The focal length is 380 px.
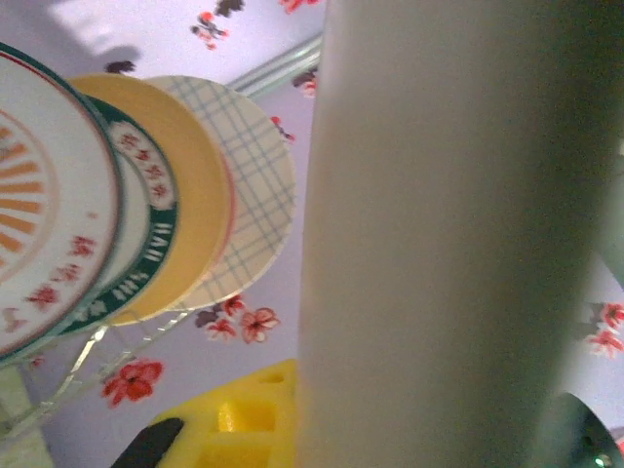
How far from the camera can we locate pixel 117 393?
66.3 cm

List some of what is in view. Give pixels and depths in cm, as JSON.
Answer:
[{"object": "orange-sunburst plate", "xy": [29, 224], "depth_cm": 21.0}]

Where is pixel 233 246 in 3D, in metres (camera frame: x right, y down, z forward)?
(-0.084, 0.013, 0.411)

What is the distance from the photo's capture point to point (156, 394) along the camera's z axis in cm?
65.8

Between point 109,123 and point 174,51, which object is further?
point 174,51

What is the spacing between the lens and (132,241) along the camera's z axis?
0.288 m

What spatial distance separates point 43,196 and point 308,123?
0.534m

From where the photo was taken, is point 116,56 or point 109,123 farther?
point 116,56

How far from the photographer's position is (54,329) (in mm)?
199

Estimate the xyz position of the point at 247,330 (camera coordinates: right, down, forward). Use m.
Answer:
(-0.112, 0.166, 0.660)

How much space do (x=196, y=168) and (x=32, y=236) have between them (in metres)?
0.124

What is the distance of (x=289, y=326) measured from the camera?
0.655 meters

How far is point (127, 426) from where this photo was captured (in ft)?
2.145

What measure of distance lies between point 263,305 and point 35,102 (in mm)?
497

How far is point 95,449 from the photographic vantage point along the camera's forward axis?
0.653 meters

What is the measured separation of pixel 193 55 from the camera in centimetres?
58.0

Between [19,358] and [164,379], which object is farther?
[164,379]

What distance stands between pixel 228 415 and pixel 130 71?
0.601 m
